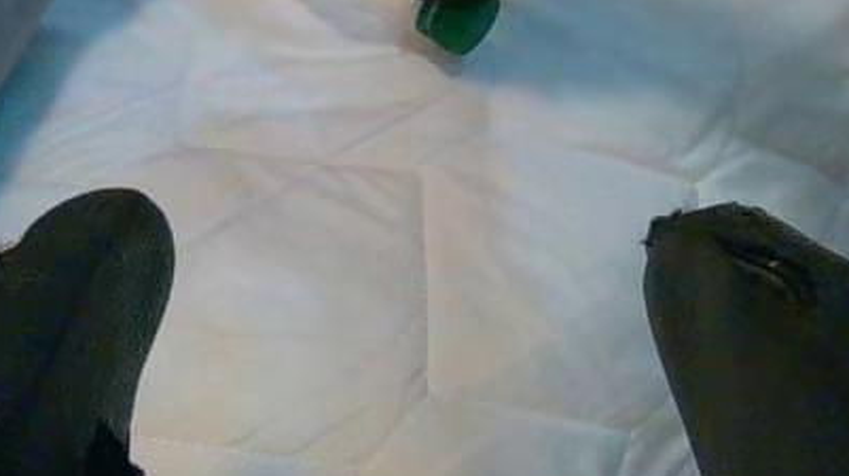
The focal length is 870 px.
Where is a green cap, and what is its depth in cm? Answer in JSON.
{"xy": [460, 24], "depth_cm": 32.0}
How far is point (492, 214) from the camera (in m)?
0.31
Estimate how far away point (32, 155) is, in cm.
30.2
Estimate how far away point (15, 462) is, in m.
0.06
